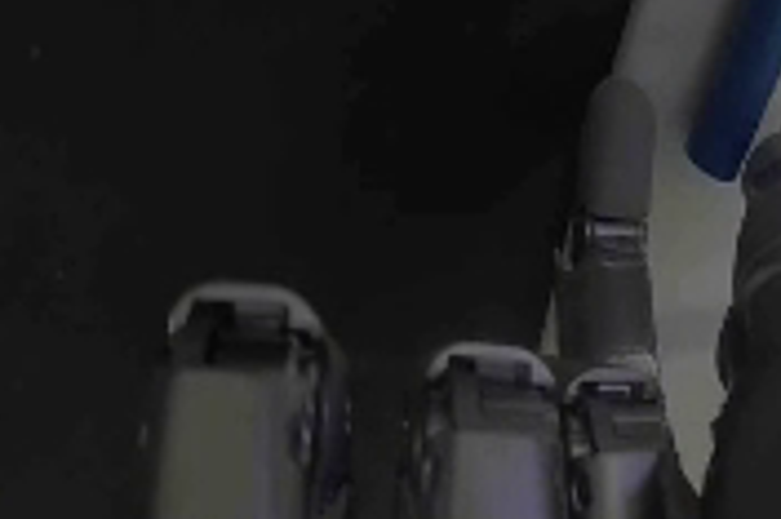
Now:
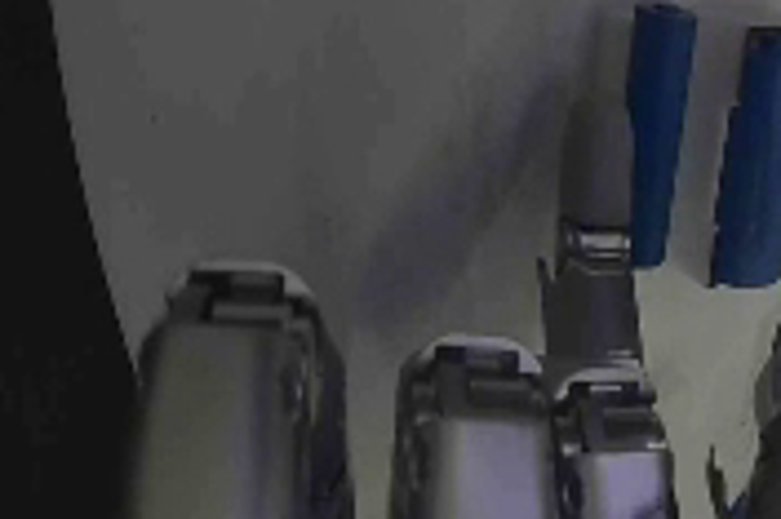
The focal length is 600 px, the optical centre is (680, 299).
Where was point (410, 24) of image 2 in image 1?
out of view
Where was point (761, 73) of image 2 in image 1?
out of view
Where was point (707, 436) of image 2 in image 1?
out of view
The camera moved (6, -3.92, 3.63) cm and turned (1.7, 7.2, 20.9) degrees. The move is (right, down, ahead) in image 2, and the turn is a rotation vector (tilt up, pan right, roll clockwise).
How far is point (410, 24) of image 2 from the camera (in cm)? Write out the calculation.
In image 1: out of view, so can't triangulate
Estimated depth ≈ 10.9 cm
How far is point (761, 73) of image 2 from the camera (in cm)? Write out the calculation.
In image 1: out of view, so can't triangulate
Estimated depth ≈ 16.4 cm
